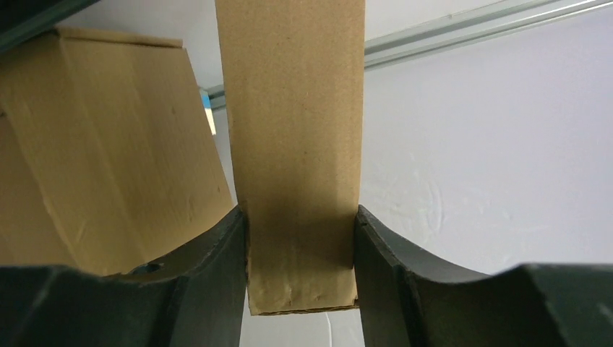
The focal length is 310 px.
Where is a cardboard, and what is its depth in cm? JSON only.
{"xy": [290, 40], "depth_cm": 10.5}
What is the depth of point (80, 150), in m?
0.161
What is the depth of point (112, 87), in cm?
16.8
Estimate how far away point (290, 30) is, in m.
0.104
